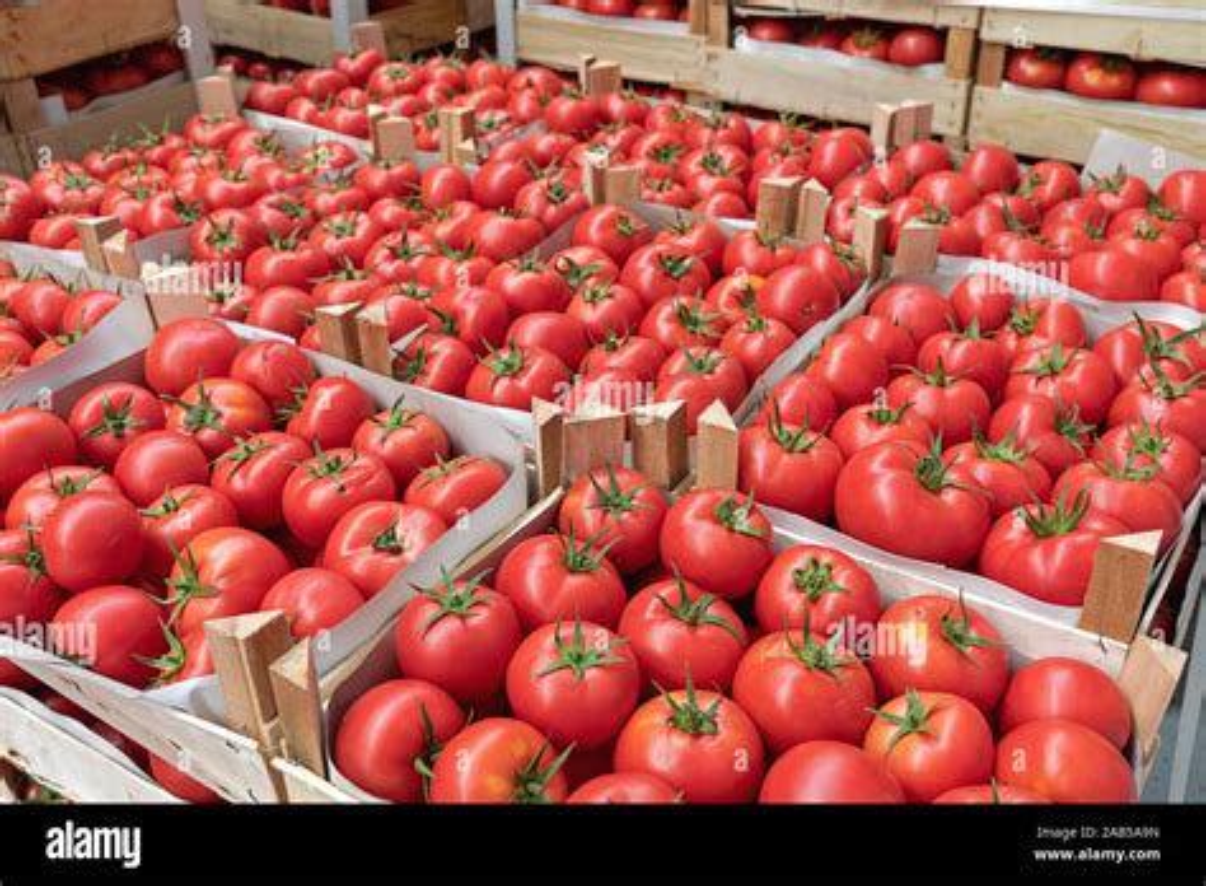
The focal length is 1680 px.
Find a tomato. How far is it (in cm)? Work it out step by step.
Location: (909, 505)
Endpoints: (843, 474), (983, 538)
Apparent size = √((983 - 843)² + (538 - 474)²) = 154 px
Physical size ≈ 9.5 cm
Distance from the camera = focal length · physical size / apparent size = 1680 · 9.5 / 154 = 103.6 cm
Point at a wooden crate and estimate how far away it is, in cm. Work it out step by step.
Location: (830, 87)
Endpoints: (706, 75), (968, 103)
Apparent size = √((968 - 706)² + (103 - 75)²) = 263 px
Physical size ≈ 30.5 cm
Distance from the camera = focal length · physical size / apparent size = 1680 · 30.5 / 263 = 194.8 cm
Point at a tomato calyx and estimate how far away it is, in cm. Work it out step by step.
Location: (581, 653)
Endpoints: (538, 670), (627, 640)
Apparent size = √((627 - 538)² + (670 - 640)²) = 94 px
Physical size ≈ 5.2 cm
Distance from the camera = focal length · physical size / apparent size = 1680 · 5.2 / 94 = 92.9 cm
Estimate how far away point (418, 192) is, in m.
1.615
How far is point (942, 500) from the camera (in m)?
1.041
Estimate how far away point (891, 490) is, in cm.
103.8
